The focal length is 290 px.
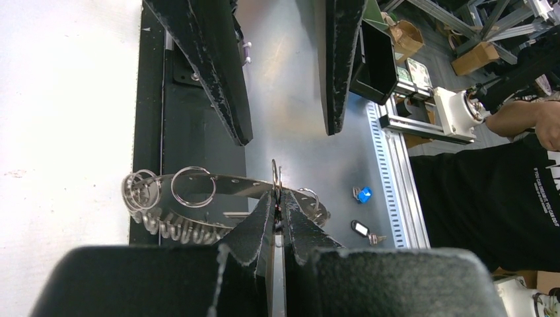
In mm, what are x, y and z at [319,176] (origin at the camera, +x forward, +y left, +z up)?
(551, -68, -28)

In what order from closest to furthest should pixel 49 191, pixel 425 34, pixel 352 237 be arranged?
pixel 49 191
pixel 352 237
pixel 425 34

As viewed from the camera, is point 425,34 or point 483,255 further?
point 425,34

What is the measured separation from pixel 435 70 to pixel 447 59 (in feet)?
1.68

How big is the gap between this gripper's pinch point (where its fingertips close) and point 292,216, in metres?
0.04

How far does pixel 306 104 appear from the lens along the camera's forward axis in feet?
1.97

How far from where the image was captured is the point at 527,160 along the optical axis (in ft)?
2.41

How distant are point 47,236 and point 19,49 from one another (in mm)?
236

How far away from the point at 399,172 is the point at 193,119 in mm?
498

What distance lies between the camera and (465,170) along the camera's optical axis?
2.834ft

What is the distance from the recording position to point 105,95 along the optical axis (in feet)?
1.28

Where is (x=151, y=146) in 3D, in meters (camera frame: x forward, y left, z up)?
(0.402, 0.186, 0.021)

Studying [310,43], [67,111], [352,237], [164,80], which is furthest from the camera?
[310,43]

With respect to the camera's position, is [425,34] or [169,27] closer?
[169,27]

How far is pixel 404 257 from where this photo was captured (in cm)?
3.3

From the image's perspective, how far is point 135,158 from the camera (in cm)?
38.6

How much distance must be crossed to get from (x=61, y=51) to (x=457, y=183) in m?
0.99

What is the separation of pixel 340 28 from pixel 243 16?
1.884ft

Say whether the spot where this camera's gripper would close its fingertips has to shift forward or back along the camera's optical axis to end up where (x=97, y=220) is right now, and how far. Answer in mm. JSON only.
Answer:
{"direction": "forward", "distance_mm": 190}

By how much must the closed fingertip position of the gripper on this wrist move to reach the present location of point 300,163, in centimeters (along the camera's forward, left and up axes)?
(38.9, -3.3, 1.5)

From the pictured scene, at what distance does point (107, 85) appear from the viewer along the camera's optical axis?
0.40 meters

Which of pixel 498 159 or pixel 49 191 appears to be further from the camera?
pixel 498 159

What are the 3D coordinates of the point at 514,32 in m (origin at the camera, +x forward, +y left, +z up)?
(3.338, -2.719, 1.519)

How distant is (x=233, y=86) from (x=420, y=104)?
90.0 centimetres

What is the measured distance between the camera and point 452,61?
3668 mm

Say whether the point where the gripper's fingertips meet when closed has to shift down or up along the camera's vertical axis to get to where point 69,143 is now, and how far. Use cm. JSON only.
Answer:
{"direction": "up", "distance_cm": 4.1}

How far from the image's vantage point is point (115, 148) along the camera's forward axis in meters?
0.38
